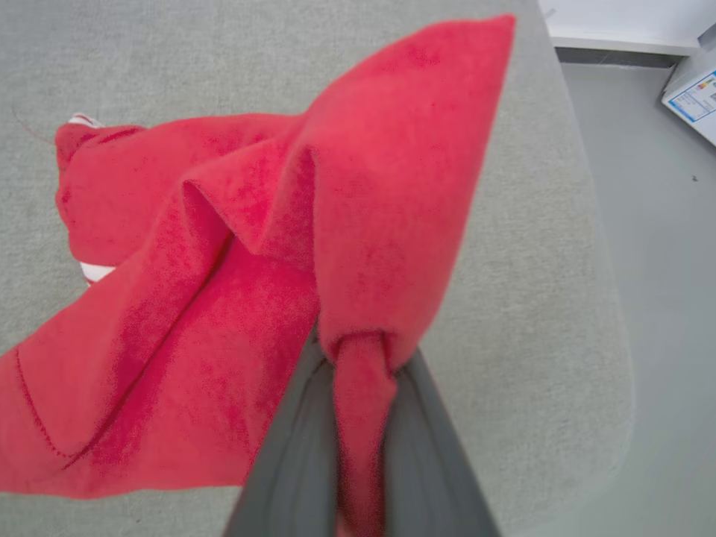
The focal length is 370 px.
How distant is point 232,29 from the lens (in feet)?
0.779

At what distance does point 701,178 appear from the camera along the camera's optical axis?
76.8 centimetres

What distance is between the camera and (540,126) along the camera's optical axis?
27.1 cm

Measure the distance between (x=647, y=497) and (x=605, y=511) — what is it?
0.099m

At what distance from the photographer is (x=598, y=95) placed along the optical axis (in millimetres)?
774

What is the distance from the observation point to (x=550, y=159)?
264 mm

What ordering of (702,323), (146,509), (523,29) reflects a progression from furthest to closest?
(702,323) → (523,29) → (146,509)

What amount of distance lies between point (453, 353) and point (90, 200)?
0.666ft

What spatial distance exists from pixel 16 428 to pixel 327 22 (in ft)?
0.950

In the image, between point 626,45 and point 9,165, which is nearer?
point 9,165

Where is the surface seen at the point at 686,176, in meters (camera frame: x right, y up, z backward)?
(0.702, 0.197, -0.763)

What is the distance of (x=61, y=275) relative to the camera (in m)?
0.184

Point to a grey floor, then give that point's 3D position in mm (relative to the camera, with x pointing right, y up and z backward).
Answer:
(714, 335), at (694, -131, -695)

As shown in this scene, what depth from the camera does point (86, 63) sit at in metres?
0.214

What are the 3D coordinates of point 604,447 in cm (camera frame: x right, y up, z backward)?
(15.4, -11.3, -22.7)

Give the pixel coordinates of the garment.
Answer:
(230, 298)

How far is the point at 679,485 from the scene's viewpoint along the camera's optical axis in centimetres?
60.5

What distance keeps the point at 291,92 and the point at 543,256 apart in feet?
0.645

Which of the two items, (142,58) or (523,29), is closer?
(142,58)
